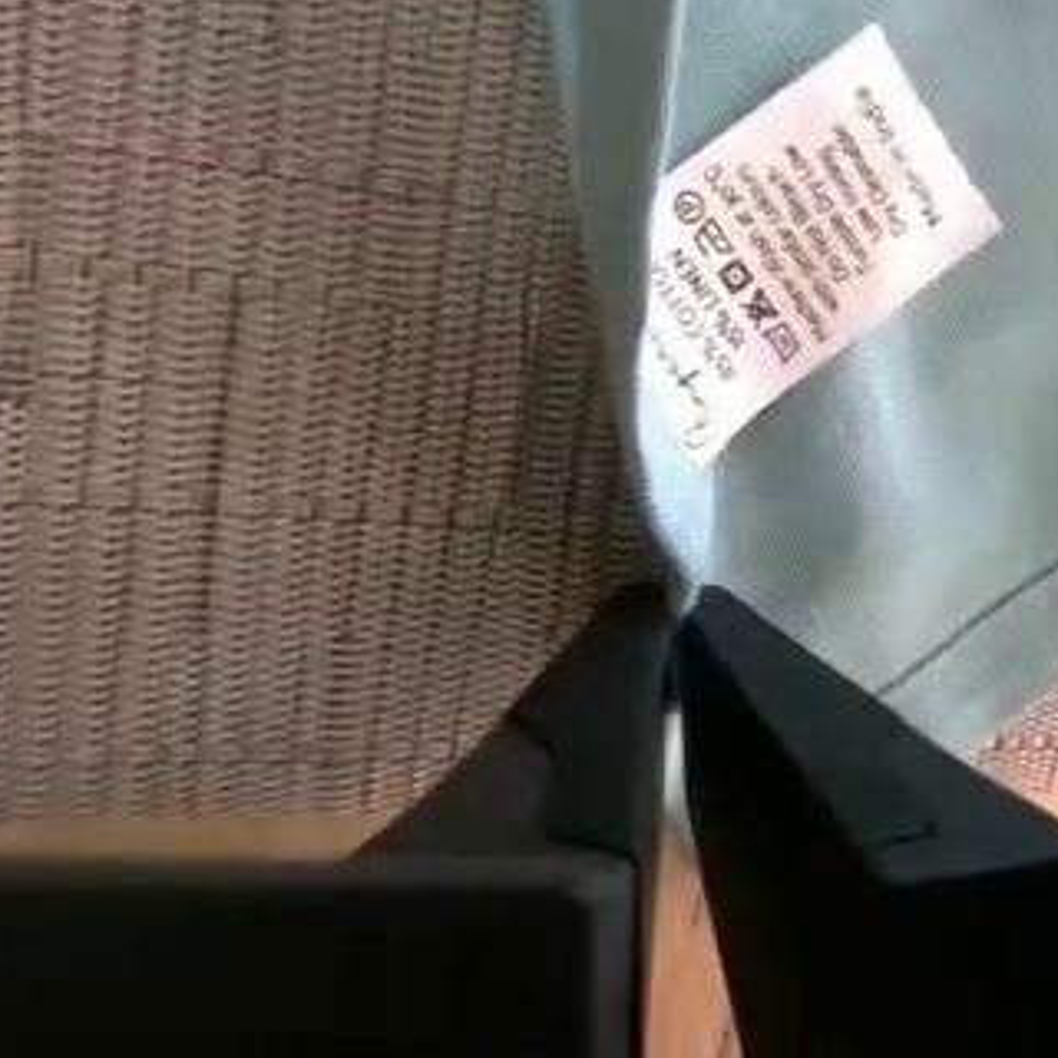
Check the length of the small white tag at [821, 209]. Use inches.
1.6 in
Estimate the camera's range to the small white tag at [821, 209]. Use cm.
11.3 cm
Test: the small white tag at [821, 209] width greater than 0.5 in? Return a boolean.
True
